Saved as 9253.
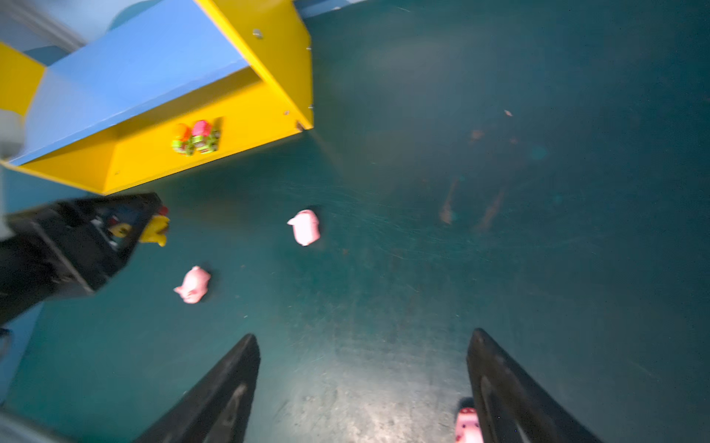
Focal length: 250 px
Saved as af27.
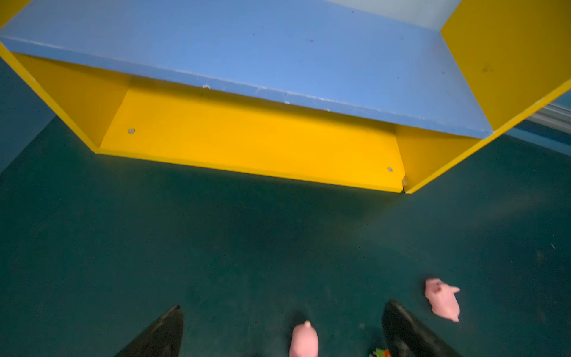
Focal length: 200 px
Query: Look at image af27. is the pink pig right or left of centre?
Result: right
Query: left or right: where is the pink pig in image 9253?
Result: left
